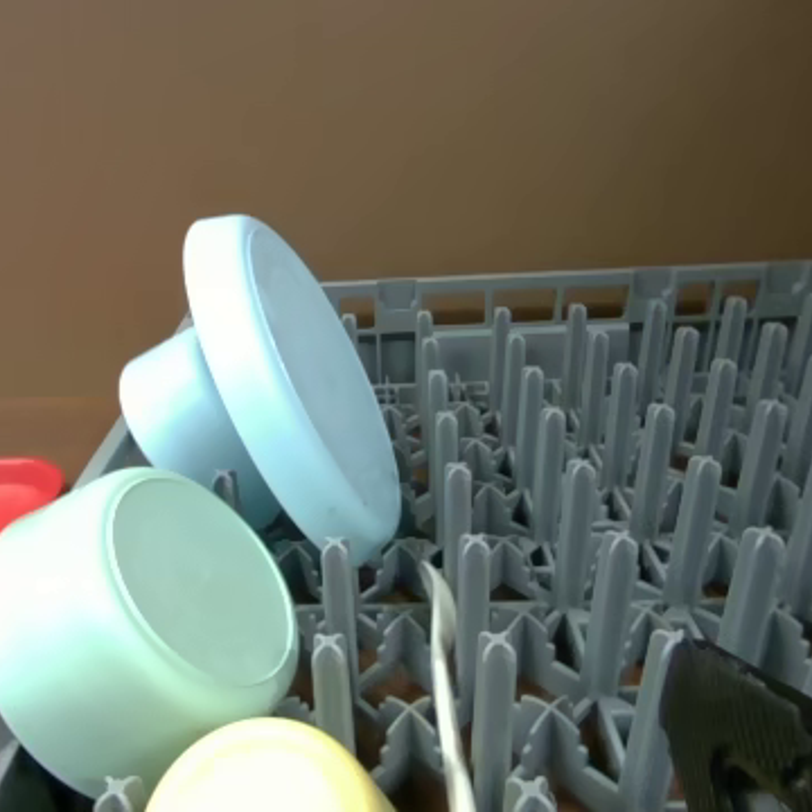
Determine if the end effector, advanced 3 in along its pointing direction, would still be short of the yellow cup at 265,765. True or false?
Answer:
False
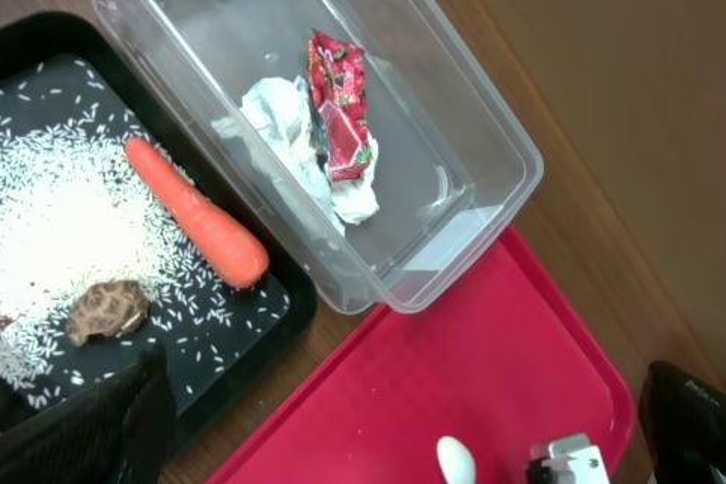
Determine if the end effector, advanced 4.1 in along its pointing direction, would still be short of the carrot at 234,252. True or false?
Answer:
True
